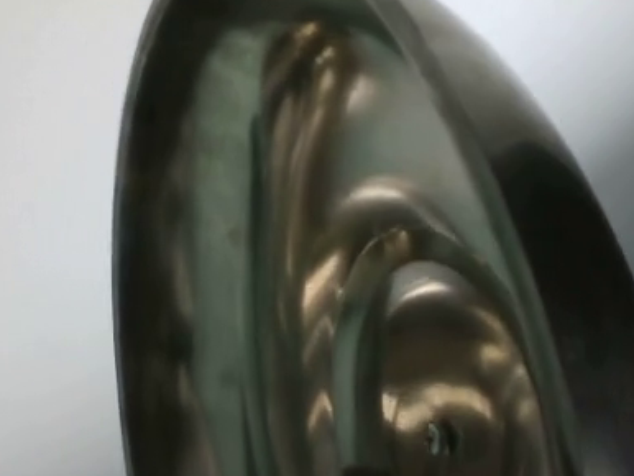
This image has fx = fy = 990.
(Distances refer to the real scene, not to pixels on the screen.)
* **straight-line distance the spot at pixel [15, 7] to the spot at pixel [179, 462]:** 40 cm
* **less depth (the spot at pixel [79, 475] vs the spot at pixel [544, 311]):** The spot at pixel [544, 311]
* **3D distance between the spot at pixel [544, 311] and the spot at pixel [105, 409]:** 98 cm
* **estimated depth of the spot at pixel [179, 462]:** 27 cm
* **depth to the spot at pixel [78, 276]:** 82 cm
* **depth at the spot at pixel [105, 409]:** 103 cm
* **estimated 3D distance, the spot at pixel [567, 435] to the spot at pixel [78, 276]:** 76 cm
